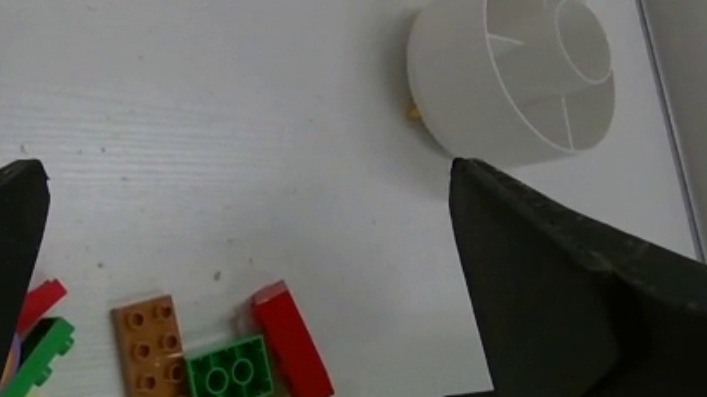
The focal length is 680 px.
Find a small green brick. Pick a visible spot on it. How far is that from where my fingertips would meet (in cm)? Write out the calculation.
Where the fingertips would meet: pixel (243, 174), depth ~ 14.9 cm
Small green brick: pixel (227, 377), depth ~ 36.4 cm
Ahead = object depth - fingertip depth = 36.4 - 14.9 = 21.5 cm
Right of the fingertips ~ -1.7 cm
Down from the fingertips ~ 13.3 cm
Straight-line distance = sqrt(ahead**2 + right**2 + down**2) = sqrt(21.5**2 + (-1.7)**2 + 13.3**2) = 25.3 cm
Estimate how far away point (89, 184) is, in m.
0.37
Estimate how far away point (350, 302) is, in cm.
44.4
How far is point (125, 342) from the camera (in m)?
0.35
